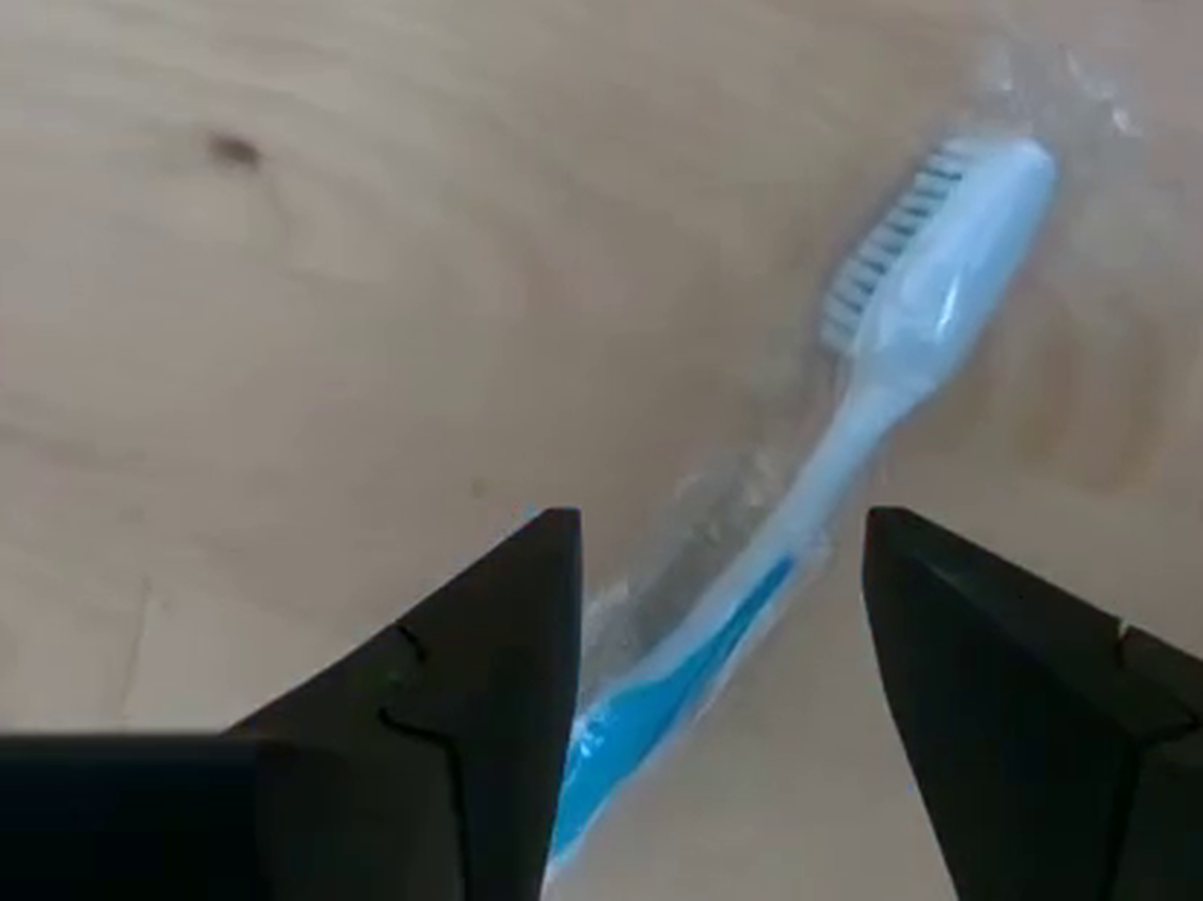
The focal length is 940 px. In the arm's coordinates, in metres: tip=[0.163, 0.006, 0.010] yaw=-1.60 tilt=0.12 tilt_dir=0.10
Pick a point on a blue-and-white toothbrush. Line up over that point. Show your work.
Blue-and-white toothbrush: pixel (922, 280)
Where the gripper would land: (712, 484)
Gap right in the picture ≈ 0.025 m
Gap up in the picture ≈ 0.029 m
Picture right, in the arm's axes = (cos(yaw), sin(yaw)) = (cos(-1.60), sin(-1.60)) = (-0.029, -1.000)
Picture up, in the arm's axes = (-sin(yaw), cos(yaw)) = (1.000, -0.029)
Move = gap right × picture right + gap up × picture up = 0.025 × (-0.029, -1.000) + 0.029 × (1.000, -0.029) = (0.028, -0.026) m
New position = tip + move = (0.163, 0.006) + (0.028, -0.026) = (0.191, -0.020) m
Length of the move = √(0.028² + (-0.026)²) = 0.038 m
Lined up before moving (within 0.02 m)? 0.038 ≥ 0.02, so no
